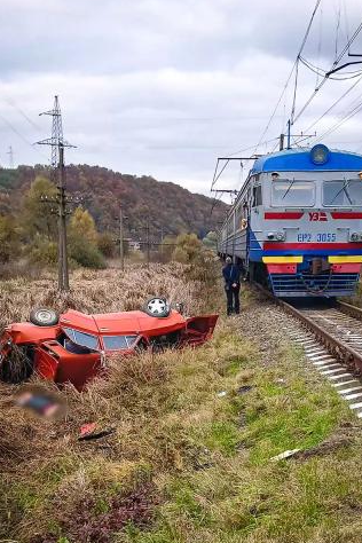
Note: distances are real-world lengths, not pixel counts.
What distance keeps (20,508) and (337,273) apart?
1121 cm

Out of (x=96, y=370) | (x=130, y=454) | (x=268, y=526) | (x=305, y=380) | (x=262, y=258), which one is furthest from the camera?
(x=262, y=258)

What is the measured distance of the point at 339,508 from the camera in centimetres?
389

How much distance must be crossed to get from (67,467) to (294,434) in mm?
2354

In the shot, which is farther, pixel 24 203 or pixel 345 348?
pixel 24 203

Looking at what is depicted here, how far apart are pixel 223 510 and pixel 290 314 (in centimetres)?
954

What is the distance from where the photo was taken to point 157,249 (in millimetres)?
70741

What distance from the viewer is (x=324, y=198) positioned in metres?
14.3

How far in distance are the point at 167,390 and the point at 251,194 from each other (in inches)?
338

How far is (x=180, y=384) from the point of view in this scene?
8080mm

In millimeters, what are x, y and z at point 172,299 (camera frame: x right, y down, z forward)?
(-284, 932, 18277)

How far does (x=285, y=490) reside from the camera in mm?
4237

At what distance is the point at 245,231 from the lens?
15948mm

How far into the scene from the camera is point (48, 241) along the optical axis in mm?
52789

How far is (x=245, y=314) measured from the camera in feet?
47.4

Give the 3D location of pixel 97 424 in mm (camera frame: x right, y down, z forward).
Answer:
(-1047, 1928, 6950)

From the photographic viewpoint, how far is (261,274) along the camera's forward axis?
57.0 feet

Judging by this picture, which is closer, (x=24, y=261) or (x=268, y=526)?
(x=268, y=526)

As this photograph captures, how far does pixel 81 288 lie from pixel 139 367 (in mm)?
17515

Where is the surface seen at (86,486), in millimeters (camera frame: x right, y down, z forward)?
(-863, 1963, 5034)

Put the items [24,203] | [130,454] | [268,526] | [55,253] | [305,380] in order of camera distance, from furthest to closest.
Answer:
[24,203]
[55,253]
[305,380]
[130,454]
[268,526]

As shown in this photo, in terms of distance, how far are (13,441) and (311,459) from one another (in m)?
3.34

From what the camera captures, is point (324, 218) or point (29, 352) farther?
point (324, 218)
